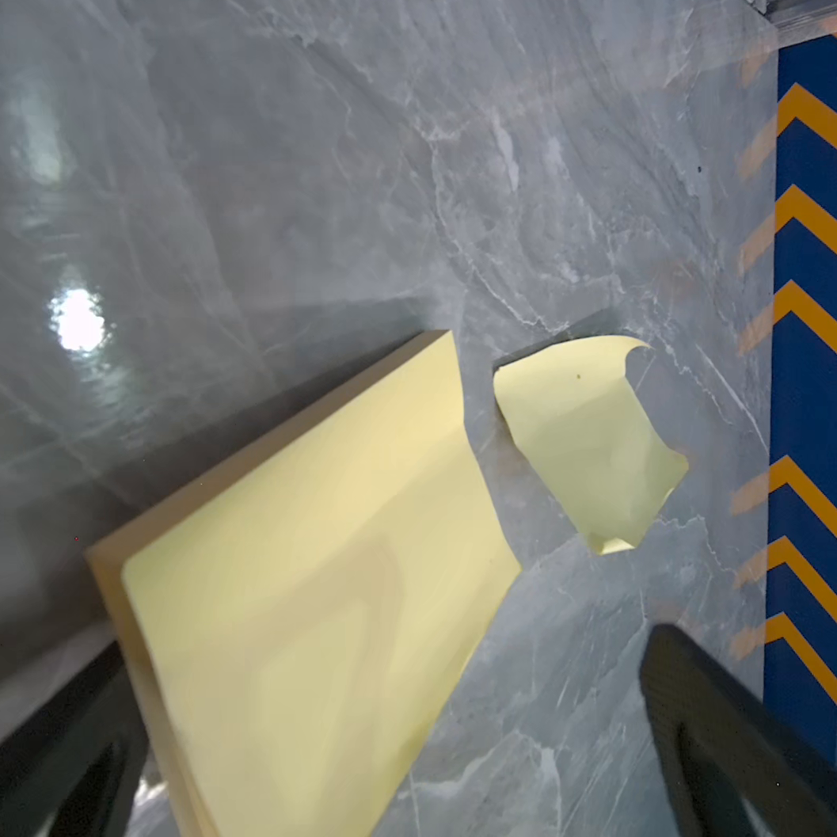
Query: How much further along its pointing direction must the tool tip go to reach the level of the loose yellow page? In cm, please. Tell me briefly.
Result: 11.4 centimeters along the approach axis.
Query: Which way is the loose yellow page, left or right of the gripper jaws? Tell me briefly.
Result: Right for the loose yellow page.
